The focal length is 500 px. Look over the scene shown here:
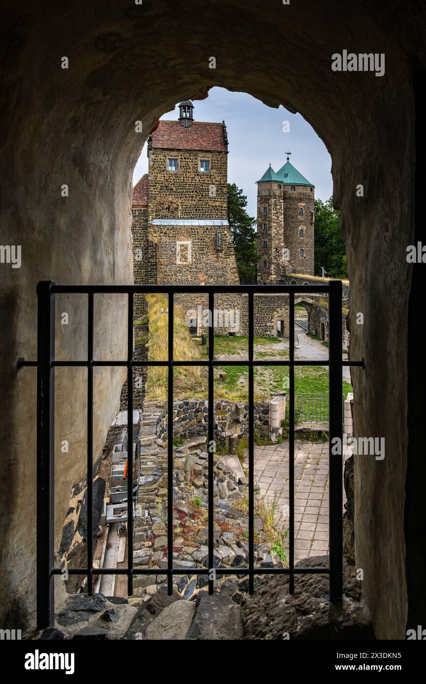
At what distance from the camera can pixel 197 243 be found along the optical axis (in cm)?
2700

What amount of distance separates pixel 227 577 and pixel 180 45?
5307 millimetres

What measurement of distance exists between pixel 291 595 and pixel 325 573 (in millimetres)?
221

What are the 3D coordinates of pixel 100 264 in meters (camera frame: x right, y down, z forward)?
(-0.87, -0.60, 3.85)

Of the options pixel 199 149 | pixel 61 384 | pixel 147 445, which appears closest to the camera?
pixel 61 384

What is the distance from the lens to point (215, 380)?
14.9 m

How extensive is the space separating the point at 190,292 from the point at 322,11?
1414 mm

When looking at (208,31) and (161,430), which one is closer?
(208,31)

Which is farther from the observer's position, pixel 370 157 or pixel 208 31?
pixel 208 31

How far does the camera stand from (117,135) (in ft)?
12.7

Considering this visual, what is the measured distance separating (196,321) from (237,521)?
58.5 feet

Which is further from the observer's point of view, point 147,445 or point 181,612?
point 147,445

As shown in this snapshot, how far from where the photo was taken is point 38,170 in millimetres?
2609

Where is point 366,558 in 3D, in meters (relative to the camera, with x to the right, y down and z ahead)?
(0.80, 1.13, 2.59)

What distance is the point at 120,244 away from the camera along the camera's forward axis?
182 inches

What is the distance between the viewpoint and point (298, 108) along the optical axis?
11.7 feet

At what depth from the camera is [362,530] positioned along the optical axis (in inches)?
106

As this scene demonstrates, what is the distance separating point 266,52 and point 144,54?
75cm

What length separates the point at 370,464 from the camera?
248 centimetres

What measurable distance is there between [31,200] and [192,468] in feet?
26.5

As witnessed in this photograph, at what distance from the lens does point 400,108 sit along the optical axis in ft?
6.34

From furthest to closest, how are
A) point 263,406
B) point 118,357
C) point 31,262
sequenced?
point 263,406 > point 118,357 > point 31,262

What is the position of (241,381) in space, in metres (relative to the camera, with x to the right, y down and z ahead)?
(0.91, 1.25, 15.69)
